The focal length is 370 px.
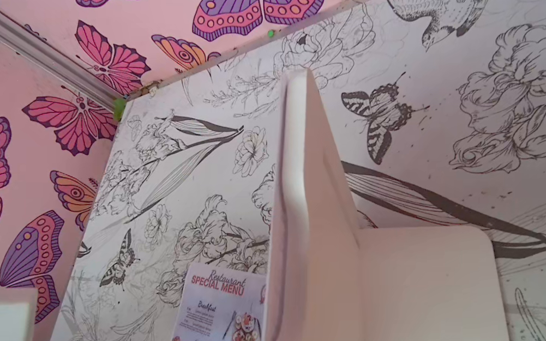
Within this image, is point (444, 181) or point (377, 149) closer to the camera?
point (444, 181)

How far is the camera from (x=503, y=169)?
30.0cm

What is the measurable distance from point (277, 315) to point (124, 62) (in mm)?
687

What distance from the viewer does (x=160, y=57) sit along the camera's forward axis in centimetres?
65.8

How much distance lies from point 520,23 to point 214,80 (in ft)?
1.277

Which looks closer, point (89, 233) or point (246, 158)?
point (246, 158)

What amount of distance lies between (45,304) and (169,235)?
1.109 feet

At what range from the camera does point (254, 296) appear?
38.0 centimetres

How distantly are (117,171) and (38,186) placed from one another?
0.514 feet

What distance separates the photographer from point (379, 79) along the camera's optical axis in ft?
1.306

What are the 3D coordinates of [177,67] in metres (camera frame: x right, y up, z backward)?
(-0.183, 0.180, -0.677)

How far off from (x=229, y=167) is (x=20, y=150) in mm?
428

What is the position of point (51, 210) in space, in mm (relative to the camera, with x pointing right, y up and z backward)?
(-421, -70, -663)

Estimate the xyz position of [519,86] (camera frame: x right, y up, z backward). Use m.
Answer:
(0.199, 0.064, -0.318)

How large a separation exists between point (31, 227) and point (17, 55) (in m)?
0.298

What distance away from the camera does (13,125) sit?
62.6cm

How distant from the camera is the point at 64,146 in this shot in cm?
69.6

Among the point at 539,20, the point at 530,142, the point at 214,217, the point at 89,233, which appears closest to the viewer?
the point at 530,142

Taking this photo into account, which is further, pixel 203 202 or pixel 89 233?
pixel 89 233

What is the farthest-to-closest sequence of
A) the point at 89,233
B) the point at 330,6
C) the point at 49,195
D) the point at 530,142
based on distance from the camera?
the point at 49,195 > the point at 89,233 > the point at 330,6 > the point at 530,142

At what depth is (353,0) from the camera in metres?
0.489

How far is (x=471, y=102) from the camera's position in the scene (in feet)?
1.098

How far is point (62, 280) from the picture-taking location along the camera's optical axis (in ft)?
2.183
